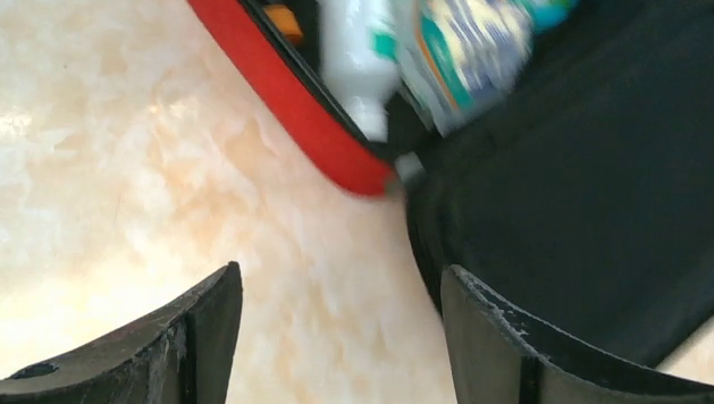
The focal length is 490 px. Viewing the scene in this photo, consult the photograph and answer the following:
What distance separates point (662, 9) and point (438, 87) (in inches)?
5.19

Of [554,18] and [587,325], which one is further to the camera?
[554,18]

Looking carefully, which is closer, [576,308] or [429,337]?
[576,308]

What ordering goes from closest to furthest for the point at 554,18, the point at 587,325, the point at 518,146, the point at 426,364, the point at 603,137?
the point at 518,146 < the point at 603,137 < the point at 587,325 < the point at 426,364 < the point at 554,18

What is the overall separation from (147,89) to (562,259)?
0.263 m

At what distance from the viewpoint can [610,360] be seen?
0.266 feet

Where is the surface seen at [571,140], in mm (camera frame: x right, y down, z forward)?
(112, -32, 256)

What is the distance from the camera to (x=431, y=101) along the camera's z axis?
0.290 meters

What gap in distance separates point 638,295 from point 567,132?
0.121 m

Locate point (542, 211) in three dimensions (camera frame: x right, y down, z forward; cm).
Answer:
(9.7, 0.5, 25.6)

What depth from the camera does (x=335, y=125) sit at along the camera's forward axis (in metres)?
0.236

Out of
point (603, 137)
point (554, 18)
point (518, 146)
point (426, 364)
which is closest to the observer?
point (518, 146)

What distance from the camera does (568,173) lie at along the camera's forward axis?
0.259 m

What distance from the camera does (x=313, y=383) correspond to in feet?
0.954

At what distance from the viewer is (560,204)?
0.854ft

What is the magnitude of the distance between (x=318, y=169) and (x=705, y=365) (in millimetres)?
313

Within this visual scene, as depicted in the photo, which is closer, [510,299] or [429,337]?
[510,299]

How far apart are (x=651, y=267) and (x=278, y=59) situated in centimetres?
25.0

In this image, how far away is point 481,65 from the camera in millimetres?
311

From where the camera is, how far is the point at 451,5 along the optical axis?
31.0 centimetres

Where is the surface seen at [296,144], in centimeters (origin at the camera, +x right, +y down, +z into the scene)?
(-3.8, -3.6, 31.4)

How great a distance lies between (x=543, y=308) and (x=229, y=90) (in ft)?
0.748

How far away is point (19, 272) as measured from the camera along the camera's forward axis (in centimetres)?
26.7
